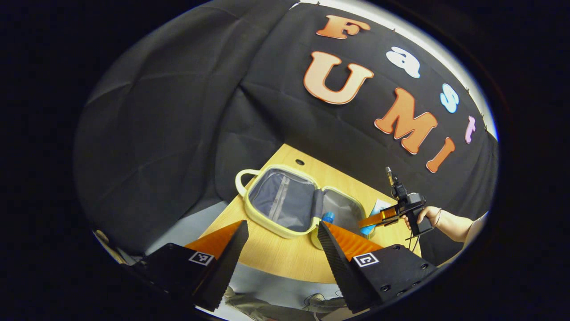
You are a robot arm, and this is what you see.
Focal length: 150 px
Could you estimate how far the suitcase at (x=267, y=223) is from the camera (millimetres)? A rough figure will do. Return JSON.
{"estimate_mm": 367}

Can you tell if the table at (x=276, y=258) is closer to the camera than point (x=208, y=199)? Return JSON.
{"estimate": true}

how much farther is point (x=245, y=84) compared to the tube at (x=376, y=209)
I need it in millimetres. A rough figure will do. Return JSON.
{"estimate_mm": 487}

